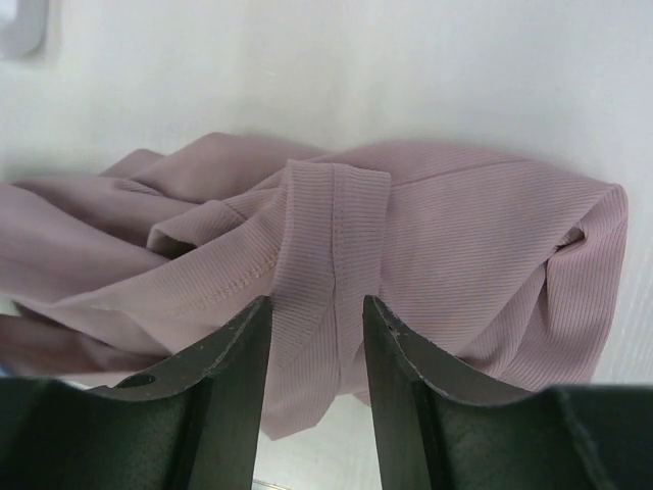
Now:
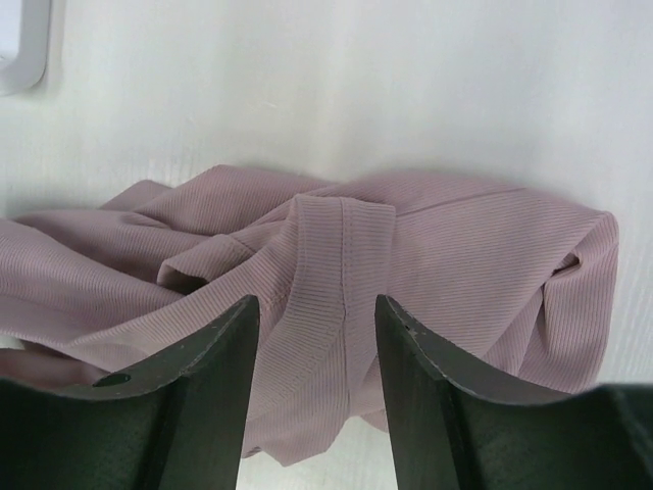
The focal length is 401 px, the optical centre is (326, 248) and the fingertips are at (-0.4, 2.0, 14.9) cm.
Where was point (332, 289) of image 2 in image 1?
[322, 256]
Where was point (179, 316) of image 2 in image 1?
[165, 281]
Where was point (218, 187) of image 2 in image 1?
[213, 154]
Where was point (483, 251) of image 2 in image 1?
[482, 224]
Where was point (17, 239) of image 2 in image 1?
[15, 202]
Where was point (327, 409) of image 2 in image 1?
[316, 385]
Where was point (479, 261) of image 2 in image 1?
[478, 235]
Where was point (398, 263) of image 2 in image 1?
[393, 233]
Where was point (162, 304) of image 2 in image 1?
[149, 268]
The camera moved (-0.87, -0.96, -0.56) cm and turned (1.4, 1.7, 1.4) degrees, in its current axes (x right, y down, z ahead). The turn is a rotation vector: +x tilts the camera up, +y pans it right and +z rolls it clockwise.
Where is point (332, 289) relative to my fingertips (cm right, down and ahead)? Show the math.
Same point in image 1: (322, 256)
Lens distortion: small
With the camera's turn undone = (322, 256) rotated by (-1.4, -1.7, -1.4) degrees = (310, 266)
Shift in y = 266 - 289 = -23 px
Pixels from centre = 266 - 248 = 18 px
Depth = (focal length * move down - pixels from centre * move ahead) / shift = (401 * (-0.96) - 18 * (-0.56)) / (-23) = (-384.96 - (-10.08)) / (-23) = -374.88 / (-23) = 16.3 cm
Right of the camera = (x - centre x) * depth / focal length = (332 - 326) * 16.3 / 401 = 0.2 cm
Down from the camera = (y - centre y) * depth / focal length = (289 - 248) * 16.3 / 401 = 1.7 cm
Offset = (right, down, depth) - fingertips = (0.2, 1.7, 16.3) - (-0.4, 2.0, 14.9) = (0.6, -0.3, 1.4) cm
If I closed now, would that point be between the fingertips? maybe
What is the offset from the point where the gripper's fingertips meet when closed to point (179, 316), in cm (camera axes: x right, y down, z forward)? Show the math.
Same point in image 1: (165, 281)
Lens distortion: small
With the camera's turn undone = (165, 281) rotated by (-1.4, -1.7, -1.4) degrees = (152, 295)
Shift in x = 152 - 179 = -27 px
Pixels from centre = 152 - 326 = -174 px
Depth = (focal length * move right - pixels from centre * move ahead) / shift = (401 * (-0.87) - (-174) * (-0.56)) / (-27) = (-348.87 - 97.44) / (-27) = -446.31 / (-27) = 16.5 cm
Right of the camera = (x - centre x) * depth / focal length = (179 - 326) * 16.5 / 401 = -6.0 cm
Down from the camera = (y - centre y) * depth / focal length = (316 - 248) * 16.5 / 401 = 2.8 cm
Offset = (right, down, depth) - fingertips = (-6.0, 2.8, 16.5) - (-0.4, 2.0, 14.9) = (-5.6, 0.8, 1.6) cm
If I closed now, would that point be between the fingertips? no
